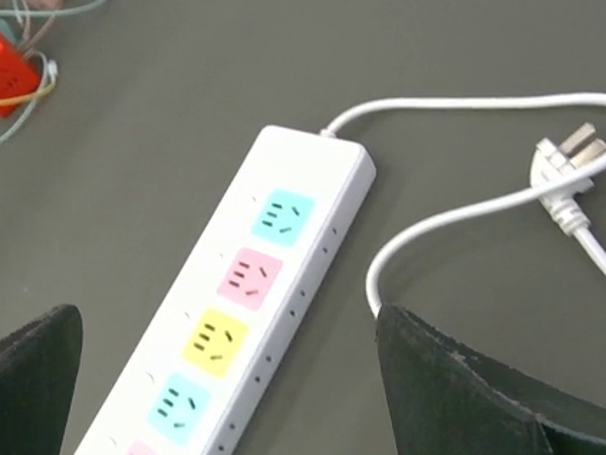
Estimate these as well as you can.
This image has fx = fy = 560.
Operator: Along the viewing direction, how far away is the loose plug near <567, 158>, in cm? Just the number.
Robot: 28.4
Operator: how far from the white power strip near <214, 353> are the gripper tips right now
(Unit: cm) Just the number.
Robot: 17.3
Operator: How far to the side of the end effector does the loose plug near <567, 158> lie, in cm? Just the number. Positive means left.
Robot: -17.0
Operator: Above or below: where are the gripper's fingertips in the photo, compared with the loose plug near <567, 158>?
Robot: below
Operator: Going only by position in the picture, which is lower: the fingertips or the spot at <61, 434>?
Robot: the spot at <61, 434>
